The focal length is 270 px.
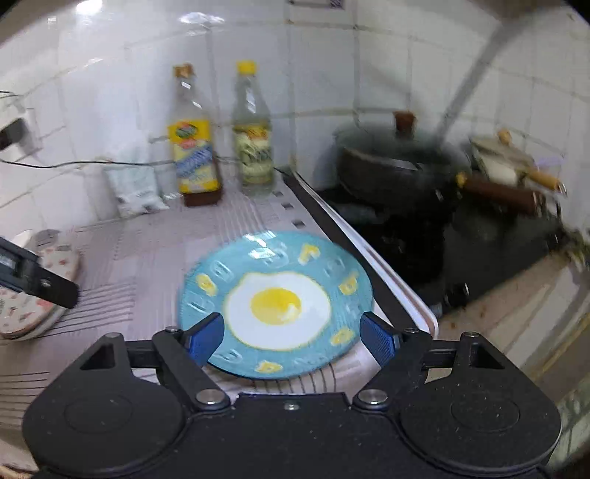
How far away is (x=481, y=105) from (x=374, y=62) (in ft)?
1.484

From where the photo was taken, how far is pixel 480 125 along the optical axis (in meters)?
0.673

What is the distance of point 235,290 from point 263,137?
10.67 inches

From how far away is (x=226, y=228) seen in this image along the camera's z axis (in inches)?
16.68

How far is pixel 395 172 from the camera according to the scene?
0.363 metres

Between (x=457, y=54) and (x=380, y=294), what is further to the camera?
(x=457, y=54)

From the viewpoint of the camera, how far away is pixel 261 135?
43.2 cm

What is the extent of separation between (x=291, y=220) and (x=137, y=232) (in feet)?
0.893

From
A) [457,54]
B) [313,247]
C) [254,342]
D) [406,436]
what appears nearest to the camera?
[406,436]

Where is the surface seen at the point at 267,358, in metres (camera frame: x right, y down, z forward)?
(-0.021, 0.092, 0.238)

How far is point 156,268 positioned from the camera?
354 mm

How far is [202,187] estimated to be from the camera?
0.462m

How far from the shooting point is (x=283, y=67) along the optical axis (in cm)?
44.7

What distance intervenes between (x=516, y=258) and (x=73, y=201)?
3.133 ft

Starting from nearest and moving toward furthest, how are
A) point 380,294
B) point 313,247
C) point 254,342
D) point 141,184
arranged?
point 254,342, point 380,294, point 313,247, point 141,184

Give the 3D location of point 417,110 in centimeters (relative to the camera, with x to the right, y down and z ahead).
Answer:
(32.7, -37.7, 58.8)

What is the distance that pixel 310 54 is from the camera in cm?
44.2

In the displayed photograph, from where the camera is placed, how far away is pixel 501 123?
0.693 m

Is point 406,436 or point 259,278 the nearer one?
point 406,436

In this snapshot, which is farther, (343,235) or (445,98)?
(445,98)

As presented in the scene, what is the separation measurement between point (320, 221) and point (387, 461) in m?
0.403

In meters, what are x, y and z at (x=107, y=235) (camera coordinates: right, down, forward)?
(-0.342, -0.039, 0.434)

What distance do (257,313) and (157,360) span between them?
203 mm
